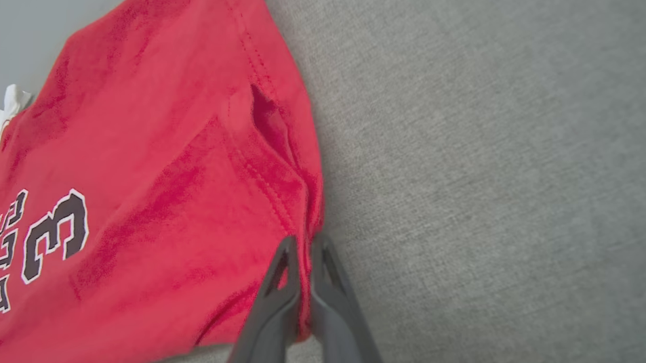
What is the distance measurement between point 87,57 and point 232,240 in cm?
17.5

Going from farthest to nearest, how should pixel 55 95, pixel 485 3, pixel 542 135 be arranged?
pixel 55 95
pixel 485 3
pixel 542 135

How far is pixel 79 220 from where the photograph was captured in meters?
0.177

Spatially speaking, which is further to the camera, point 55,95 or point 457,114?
point 55,95

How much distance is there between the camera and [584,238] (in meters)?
0.090

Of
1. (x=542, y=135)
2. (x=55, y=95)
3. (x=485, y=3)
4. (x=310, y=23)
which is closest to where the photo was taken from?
(x=542, y=135)

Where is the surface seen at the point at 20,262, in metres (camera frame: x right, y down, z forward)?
(-0.195, 0.051, 0.197)

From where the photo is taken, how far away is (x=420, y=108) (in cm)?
12.0

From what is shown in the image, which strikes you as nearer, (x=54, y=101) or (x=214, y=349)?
(x=214, y=349)

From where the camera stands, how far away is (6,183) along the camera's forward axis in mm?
236

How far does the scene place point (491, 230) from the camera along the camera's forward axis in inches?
3.89

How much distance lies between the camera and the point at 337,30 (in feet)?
0.486

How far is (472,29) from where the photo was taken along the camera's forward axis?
0.123 m

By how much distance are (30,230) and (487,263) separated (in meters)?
0.261

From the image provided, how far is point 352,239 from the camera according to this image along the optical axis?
11.3 cm

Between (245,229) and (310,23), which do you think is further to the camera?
(310,23)

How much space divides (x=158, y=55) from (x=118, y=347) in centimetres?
15.3

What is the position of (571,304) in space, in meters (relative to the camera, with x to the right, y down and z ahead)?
(0.064, 0.032, 0.086)

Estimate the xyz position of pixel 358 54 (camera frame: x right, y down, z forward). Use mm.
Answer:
(14, -50, 139)

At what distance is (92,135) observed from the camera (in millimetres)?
199

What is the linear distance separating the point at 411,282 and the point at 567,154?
57 millimetres

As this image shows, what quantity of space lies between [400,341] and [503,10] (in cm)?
11.4
